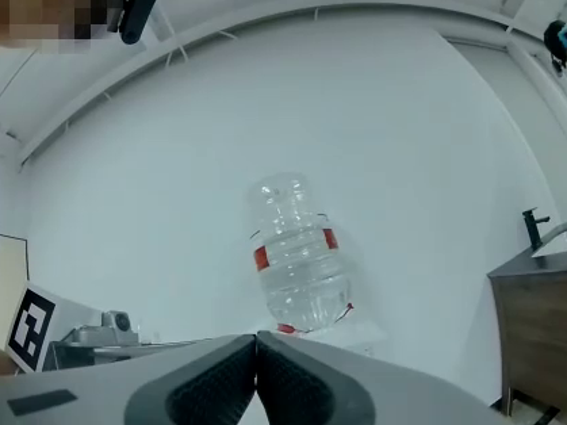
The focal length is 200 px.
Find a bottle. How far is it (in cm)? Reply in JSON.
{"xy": [299, 261], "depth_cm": 50.9}
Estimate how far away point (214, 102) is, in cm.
108.8
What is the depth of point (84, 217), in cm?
110.8
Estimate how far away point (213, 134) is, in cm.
102.5
